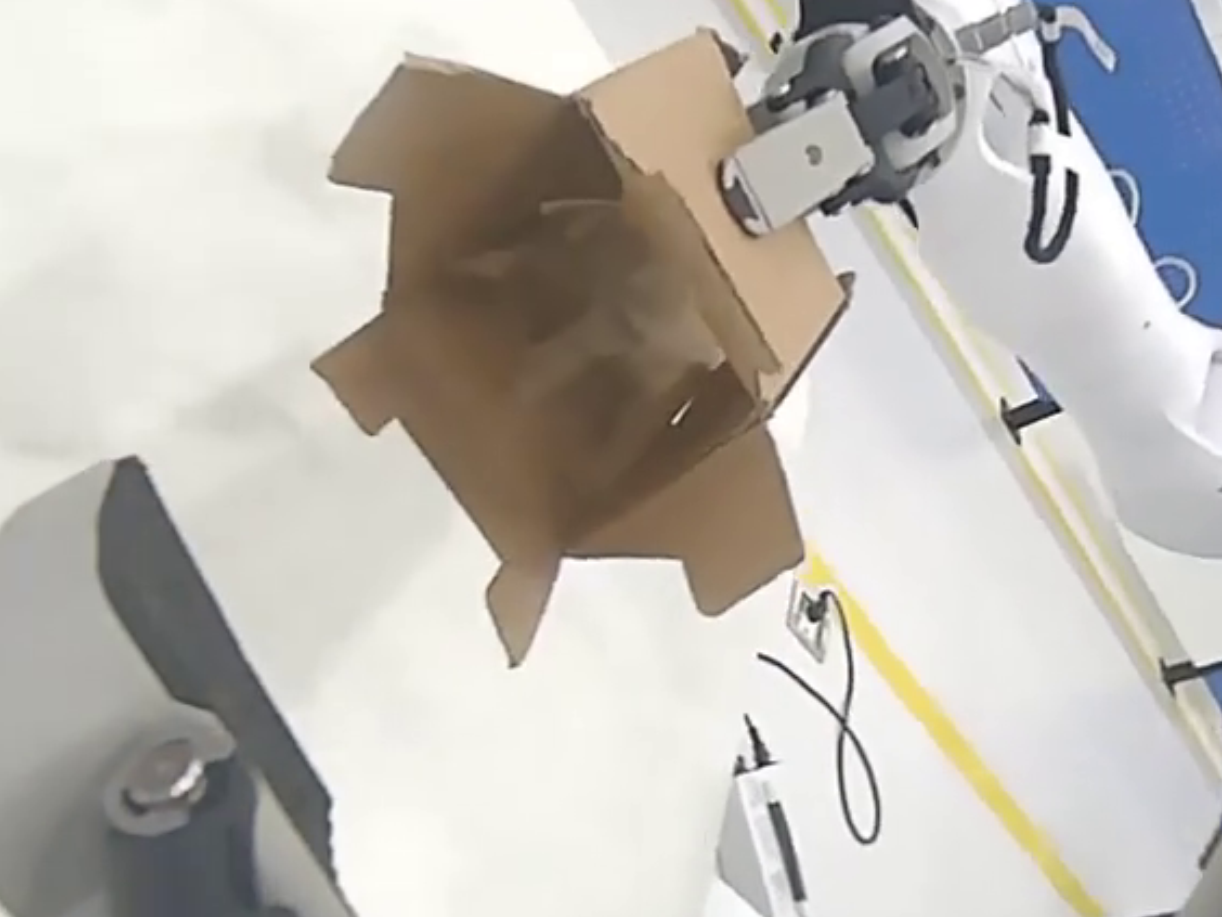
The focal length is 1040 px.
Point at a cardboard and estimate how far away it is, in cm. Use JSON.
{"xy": [583, 339], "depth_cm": 31.4}
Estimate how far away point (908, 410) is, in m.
2.84
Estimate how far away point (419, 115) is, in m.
0.20
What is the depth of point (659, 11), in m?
2.40
